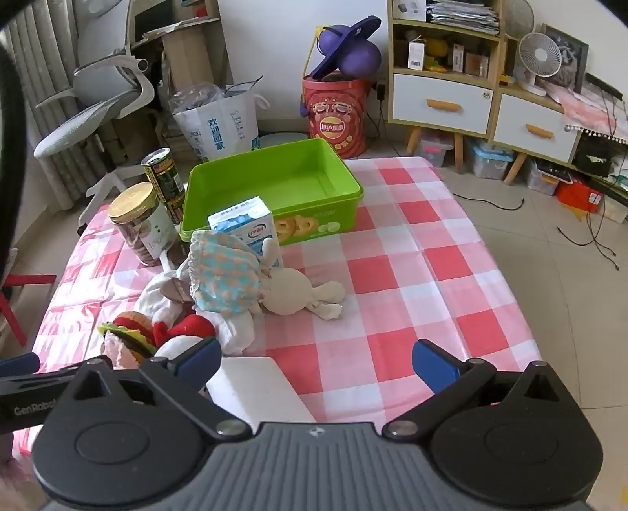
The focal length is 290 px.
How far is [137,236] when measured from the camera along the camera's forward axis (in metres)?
0.363

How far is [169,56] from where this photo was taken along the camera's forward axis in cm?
88.4

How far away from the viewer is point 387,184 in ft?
1.605

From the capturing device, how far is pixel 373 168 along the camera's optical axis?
20.91 inches

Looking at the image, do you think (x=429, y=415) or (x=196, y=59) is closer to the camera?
(x=429, y=415)

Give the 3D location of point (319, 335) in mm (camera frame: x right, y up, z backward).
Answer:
(4, -67, -311)

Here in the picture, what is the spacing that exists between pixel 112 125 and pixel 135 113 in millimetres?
188

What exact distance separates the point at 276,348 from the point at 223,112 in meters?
1.063

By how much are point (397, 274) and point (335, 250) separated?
88 millimetres

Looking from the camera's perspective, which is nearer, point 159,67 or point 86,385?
point 86,385

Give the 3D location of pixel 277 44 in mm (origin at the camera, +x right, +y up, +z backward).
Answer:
(-175, 1030, -1017)

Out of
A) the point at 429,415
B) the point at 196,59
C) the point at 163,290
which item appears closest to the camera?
the point at 429,415

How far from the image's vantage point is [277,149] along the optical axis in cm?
47.4

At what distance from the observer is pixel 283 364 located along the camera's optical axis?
291mm

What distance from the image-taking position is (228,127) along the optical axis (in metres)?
1.054

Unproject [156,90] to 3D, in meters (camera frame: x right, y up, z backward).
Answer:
(-0.727, 0.829, -0.989)

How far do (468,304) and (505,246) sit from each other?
630 millimetres

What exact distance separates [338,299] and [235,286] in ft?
0.401

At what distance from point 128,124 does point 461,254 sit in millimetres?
1857

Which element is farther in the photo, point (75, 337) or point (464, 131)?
point (464, 131)

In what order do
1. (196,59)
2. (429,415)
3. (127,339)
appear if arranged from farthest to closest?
(196,59) > (127,339) > (429,415)

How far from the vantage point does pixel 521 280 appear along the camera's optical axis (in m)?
0.692

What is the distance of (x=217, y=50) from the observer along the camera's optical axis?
1102 mm
